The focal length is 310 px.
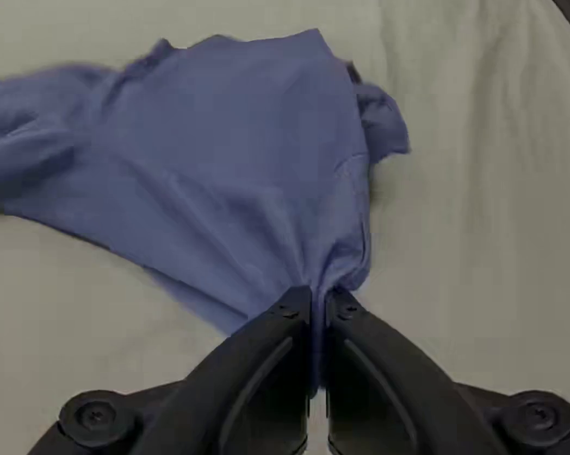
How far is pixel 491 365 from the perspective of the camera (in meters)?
0.17

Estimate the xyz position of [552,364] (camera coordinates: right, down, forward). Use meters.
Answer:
(0.189, 0.116, 0.159)

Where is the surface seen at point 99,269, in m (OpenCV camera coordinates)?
(-0.137, 0.037, 0.207)

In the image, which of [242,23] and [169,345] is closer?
[169,345]

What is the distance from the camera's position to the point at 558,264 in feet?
0.59

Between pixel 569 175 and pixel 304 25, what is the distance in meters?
0.31

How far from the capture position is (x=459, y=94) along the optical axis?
23.4cm

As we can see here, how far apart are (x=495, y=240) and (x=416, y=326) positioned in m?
0.09

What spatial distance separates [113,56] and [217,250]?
29.8 centimetres

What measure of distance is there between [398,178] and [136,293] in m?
0.20

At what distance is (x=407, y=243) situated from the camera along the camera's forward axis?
199mm

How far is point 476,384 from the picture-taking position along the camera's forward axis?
16.6 cm

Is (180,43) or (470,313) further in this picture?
(180,43)

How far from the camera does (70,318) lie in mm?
196

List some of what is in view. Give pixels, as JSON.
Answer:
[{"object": "shirt", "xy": [191, 152]}]

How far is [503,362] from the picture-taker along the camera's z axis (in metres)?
0.17

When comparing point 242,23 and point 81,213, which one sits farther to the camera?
point 242,23

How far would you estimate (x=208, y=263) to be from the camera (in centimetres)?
14.3
